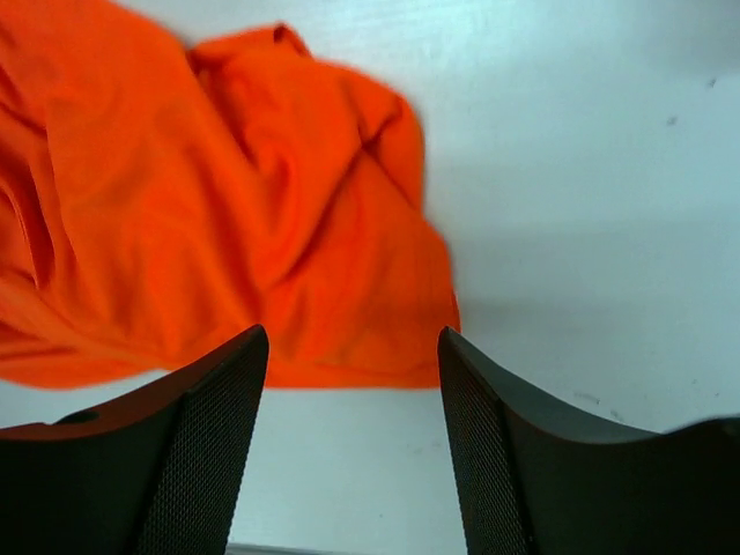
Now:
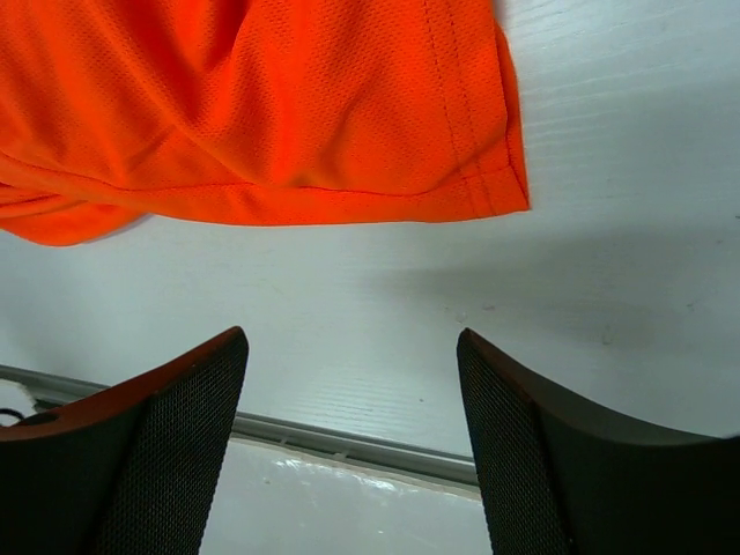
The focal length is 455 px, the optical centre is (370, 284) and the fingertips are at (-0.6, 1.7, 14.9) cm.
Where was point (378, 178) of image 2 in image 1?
[370, 360]
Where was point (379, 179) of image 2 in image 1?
[371, 361]
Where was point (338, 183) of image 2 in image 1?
[341, 363]
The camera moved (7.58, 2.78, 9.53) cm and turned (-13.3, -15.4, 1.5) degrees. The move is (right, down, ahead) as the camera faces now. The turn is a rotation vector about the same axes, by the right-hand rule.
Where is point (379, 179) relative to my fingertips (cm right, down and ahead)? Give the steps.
In image 1: (371, 361)
Lens distortion: small
Without the rotation = (371, 361) rotated by (13.3, 15.4, -1.5) degrees = (497, 253)
Parallax in x = 497 − 379 = 118 px
Pixels from centre = 497 − 370 = 127 px
Depth = (focal length × move right − pixels from centre × move ahead) / parallax = (455 × 7.58 − 127 × 9.53) / 118 = (3448.9 − 1210.31) / 118 = 2238.59 / 118 = 19.0 cm
Right of the camera = (x − centre x) × depth / focal length = (379 − 370) × 19.0 / 455 = 0.4 cm
Down from the camera = (y − centre y) × depth / focal length = (179 − 284) × 19.0 / 455 = -4.4 cm
From the fingertips = (right, down, depth) − fingertips = (0.4, -4.4, 19.0) − (-0.6, 1.7, 14.9) = (1.0, -6.1, 4.1) cm
Would closing now pinch that exact spot? no
